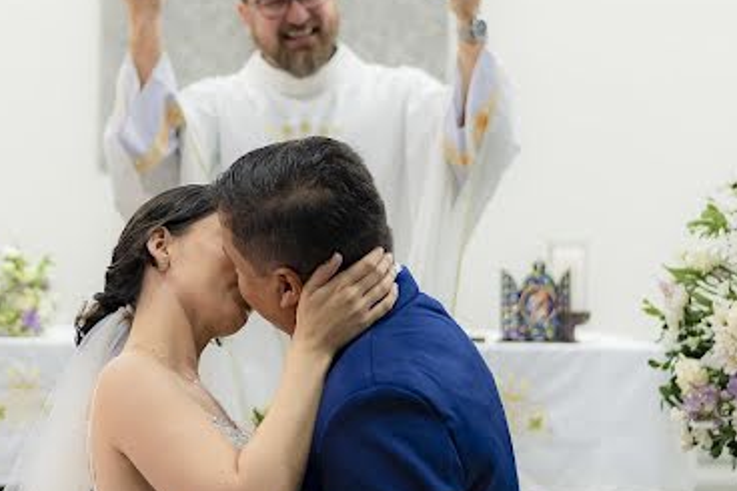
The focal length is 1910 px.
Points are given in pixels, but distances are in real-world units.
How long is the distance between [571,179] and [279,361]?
3.09 m

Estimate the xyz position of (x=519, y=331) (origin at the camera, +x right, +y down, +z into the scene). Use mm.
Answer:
(456, 260, 5793)

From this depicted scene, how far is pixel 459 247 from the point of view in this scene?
177 inches

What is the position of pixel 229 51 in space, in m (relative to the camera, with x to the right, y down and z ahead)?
(-0.54, -0.75, 7.32)

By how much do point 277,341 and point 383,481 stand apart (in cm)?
254

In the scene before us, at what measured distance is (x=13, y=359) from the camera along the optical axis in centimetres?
558

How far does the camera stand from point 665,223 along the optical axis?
7442mm

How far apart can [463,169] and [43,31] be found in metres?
3.31

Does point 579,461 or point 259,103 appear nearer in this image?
point 259,103

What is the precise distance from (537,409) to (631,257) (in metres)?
1.96

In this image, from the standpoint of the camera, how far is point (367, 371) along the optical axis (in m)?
2.10

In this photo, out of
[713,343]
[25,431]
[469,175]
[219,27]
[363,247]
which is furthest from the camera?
[219,27]

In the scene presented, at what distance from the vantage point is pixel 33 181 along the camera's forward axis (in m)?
7.30

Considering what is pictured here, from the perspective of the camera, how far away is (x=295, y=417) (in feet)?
6.99

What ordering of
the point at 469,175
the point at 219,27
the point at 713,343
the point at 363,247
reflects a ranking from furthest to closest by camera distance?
1. the point at 219,27
2. the point at 469,175
3. the point at 713,343
4. the point at 363,247

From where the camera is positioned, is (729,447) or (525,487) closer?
(729,447)

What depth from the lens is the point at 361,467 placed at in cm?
205

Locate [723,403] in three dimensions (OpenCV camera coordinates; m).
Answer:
(0.57, 0.25, 3.09)

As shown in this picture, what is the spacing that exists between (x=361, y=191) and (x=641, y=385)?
351cm

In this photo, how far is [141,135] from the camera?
4308 millimetres

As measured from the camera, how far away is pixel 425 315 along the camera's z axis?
2.24 m

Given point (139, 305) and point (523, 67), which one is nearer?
point (139, 305)

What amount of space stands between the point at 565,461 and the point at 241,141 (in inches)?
62.0
